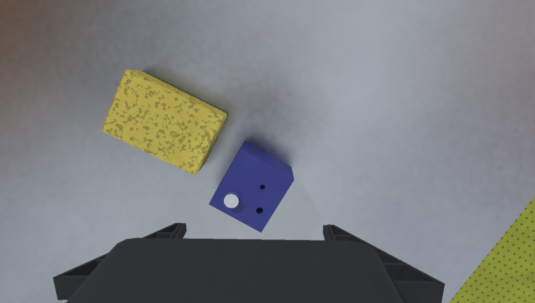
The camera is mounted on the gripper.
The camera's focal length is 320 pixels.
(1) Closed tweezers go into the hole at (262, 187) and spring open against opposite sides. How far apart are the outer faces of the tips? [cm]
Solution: 0.5
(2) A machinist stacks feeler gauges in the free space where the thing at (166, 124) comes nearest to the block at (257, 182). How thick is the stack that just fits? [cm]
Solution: 2.4
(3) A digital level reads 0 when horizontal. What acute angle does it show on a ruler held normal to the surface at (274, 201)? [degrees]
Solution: 90
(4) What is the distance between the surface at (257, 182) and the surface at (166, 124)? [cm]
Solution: 9.9
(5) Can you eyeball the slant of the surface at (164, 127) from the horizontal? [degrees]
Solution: 0
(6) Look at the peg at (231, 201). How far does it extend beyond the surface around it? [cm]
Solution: 0.6
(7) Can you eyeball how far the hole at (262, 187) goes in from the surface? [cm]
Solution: 0.7
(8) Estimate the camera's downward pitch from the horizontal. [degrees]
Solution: 78
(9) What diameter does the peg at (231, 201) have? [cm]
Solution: 1.4
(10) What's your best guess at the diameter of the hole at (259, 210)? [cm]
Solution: 0.7
